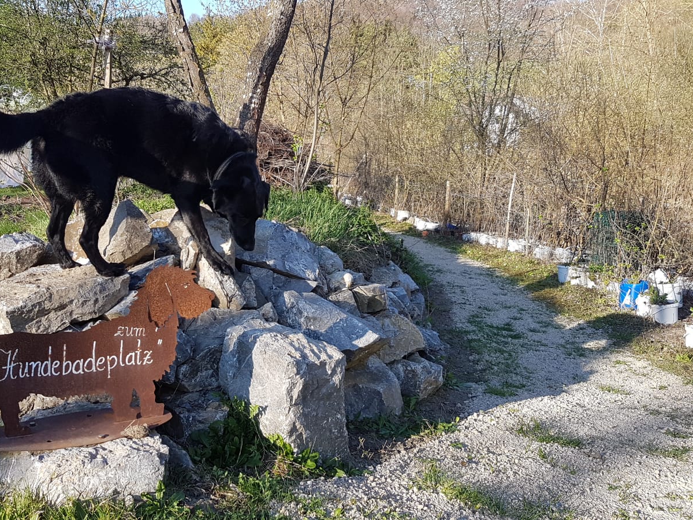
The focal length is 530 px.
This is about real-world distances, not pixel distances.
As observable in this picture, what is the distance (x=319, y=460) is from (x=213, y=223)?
7.78 ft

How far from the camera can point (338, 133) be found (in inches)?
646

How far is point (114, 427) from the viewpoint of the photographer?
9.28 feet

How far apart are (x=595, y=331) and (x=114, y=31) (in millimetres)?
9823

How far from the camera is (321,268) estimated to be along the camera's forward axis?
573 cm

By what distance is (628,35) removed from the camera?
10.5m

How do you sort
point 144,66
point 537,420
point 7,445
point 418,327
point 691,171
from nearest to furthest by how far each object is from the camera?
1. point 7,445
2. point 537,420
3. point 418,327
4. point 691,171
5. point 144,66

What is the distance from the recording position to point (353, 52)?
12.0 m

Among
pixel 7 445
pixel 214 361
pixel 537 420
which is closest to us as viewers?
pixel 7 445

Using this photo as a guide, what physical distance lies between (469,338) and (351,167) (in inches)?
478

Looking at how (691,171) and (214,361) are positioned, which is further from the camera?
(691,171)

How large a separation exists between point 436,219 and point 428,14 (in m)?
6.40

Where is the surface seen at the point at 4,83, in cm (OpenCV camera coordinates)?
(-969, -500, 1468)

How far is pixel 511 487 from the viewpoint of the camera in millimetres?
3415

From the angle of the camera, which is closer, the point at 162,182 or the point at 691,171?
the point at 162,182

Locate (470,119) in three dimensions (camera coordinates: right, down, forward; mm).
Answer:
(3393, -3851, 14814)

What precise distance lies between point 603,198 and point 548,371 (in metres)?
5.43

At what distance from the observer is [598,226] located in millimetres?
9815

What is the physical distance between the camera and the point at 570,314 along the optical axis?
8.50 meters

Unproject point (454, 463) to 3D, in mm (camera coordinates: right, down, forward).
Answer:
(727, 1369, 3645)

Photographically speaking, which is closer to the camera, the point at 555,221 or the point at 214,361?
the point at 214,361

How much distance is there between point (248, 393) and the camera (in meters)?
3.28

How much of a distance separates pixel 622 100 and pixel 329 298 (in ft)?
25.1
